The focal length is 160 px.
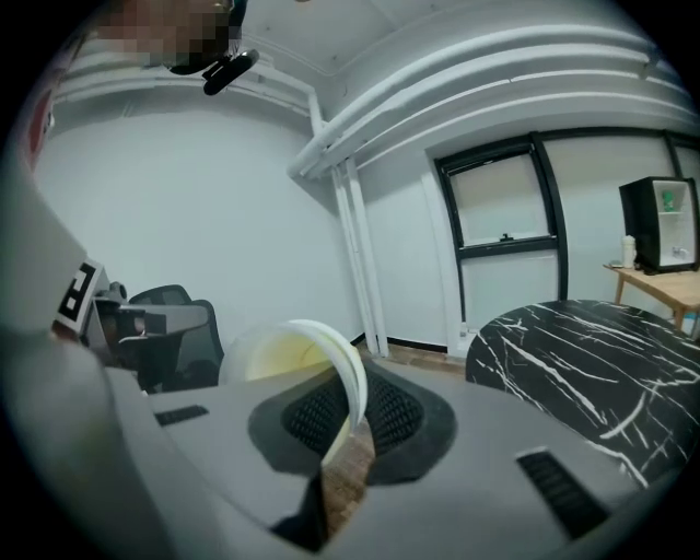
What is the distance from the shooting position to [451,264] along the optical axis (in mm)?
1199

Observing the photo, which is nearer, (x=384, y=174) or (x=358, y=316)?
(x=384, y=174)

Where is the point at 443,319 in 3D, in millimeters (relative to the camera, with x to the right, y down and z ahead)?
(782, 345, 1336)

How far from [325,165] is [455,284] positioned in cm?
160.7

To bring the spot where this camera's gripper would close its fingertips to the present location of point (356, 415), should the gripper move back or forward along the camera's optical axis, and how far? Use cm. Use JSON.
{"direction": "back", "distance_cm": 2.2}

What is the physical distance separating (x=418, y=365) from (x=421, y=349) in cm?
25.0

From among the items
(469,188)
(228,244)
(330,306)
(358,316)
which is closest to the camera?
(228,244)

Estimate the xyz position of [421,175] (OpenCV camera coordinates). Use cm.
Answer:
(54.2, -85.1, 115.5)

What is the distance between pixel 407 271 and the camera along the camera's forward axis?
1462 mm

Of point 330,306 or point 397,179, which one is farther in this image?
point 330,306

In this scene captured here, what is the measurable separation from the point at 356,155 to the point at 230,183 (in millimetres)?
1179

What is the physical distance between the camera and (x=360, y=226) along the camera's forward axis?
4.630 ft

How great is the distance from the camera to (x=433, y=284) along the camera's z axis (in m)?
1.332

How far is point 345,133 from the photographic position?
1127 mm

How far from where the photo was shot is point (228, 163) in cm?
101.4

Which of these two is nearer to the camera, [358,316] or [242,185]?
[242,185]

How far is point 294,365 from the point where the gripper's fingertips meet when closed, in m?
0.040

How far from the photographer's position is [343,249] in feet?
6.313

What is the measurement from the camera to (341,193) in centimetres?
147.2

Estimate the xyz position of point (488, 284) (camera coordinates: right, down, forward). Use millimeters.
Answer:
(1216, 38, 1268)

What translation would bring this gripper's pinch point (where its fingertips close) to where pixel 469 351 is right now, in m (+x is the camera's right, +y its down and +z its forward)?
(0.358, 0.163, 0.317)

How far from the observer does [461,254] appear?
134.9 cm

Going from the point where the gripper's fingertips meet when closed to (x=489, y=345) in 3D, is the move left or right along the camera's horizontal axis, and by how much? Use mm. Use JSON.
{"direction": "right", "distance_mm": 427}

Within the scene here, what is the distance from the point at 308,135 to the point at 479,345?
251.5 centimetres

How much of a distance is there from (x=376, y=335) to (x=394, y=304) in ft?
1.213

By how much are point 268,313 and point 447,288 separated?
1.483 metres

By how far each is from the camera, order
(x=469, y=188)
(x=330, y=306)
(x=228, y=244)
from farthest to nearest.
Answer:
1. (x=330, y=306)
2. (x=469, y=188)
3. (x=228, y=244)
